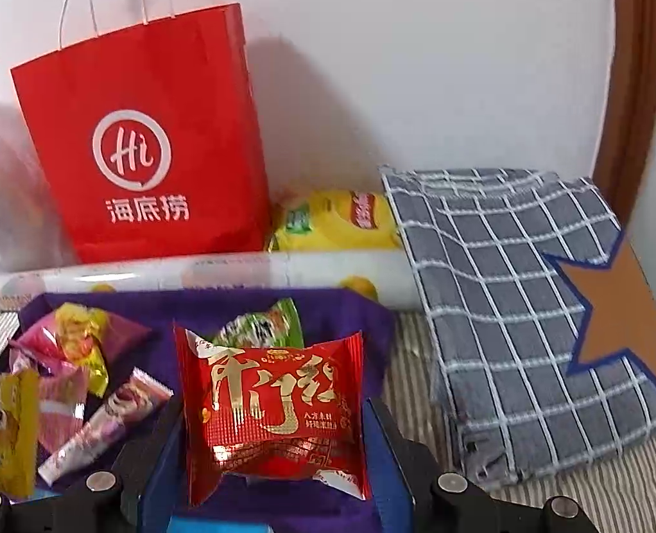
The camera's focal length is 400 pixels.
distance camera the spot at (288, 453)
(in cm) 9.7
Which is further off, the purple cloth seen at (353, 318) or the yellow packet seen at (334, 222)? yellow packet
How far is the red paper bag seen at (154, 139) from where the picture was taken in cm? 31.7
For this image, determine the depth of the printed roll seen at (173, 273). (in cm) 34.6
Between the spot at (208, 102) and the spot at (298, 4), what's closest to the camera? spot at (208, 102)
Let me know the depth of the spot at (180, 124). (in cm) 30.9
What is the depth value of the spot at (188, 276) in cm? 34.6
